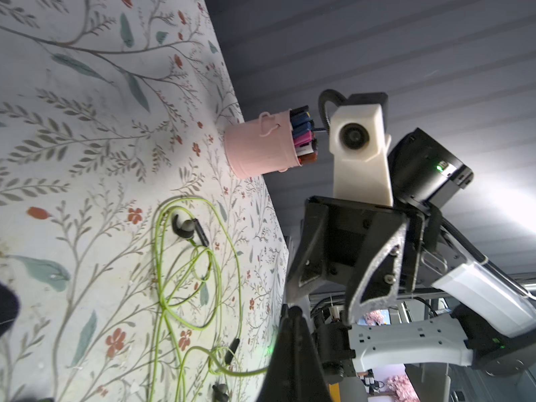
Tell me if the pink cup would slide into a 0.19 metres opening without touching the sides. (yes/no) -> yes
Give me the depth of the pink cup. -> It's 0.36 metres away.
